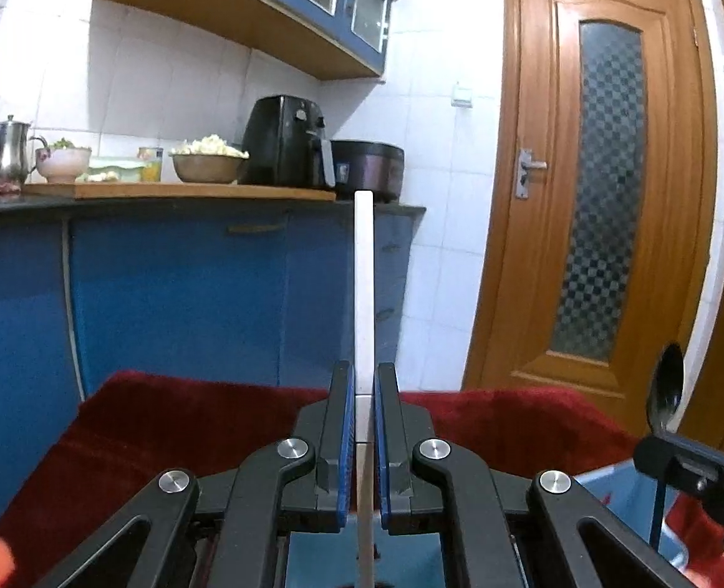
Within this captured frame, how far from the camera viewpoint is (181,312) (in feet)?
1.90

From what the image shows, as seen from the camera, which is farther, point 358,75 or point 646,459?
point 358,75

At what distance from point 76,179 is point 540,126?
4.556ft

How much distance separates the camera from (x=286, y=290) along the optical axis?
0.83 meters

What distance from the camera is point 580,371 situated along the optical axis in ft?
4.14

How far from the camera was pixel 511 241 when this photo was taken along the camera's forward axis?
130.6cm

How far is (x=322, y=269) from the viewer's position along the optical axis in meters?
0.94

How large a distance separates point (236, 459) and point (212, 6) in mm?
1072

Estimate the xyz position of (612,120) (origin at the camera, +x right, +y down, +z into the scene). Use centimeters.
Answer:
(88.9, -60.4, 105.1)

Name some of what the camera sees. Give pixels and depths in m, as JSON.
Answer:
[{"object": "wooden door", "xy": [606, 171], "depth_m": 1.105}, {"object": "blue kitchen counter", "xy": [158, 284], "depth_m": 0.527}, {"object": "air fryer", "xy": [288, 138], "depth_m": 0.991}, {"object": "spoon", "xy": [665, 388], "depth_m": 0.125}]

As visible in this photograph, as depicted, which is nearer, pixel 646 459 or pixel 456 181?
pixel 646 459

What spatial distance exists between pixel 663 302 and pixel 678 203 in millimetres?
357

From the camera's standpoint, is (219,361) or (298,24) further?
(298,24)

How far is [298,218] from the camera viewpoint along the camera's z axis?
2.655 feet

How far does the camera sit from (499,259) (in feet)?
4.38

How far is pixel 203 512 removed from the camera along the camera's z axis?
6.5 cm

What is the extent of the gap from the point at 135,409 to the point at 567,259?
133.6 centimetres

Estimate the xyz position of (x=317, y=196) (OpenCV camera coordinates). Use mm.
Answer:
(-96, -208, 802)
